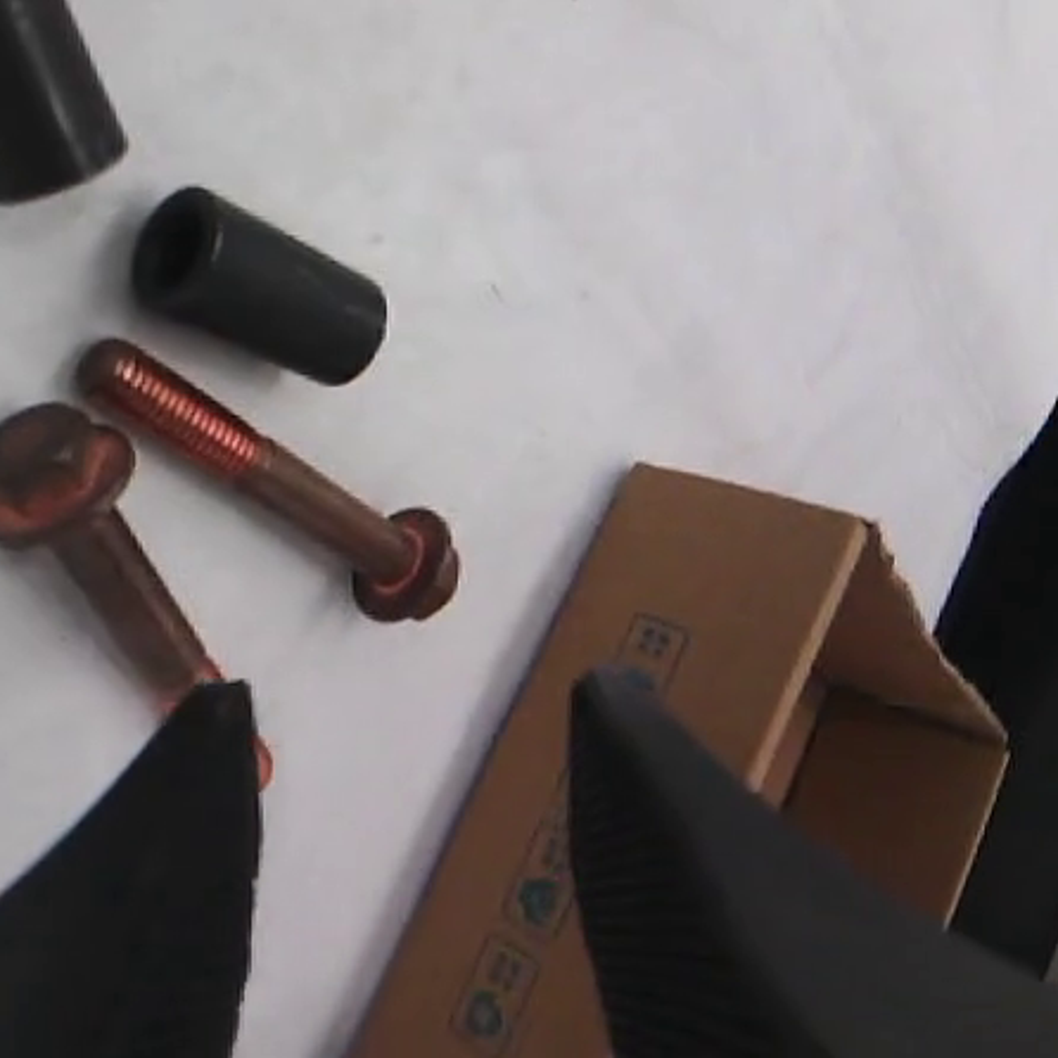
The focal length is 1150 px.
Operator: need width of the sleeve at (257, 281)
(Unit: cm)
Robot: 1.7 cm
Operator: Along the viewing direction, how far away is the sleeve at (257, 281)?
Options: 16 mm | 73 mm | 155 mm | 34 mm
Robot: 155 mm
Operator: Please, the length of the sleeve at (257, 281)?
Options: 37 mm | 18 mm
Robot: 37 mm
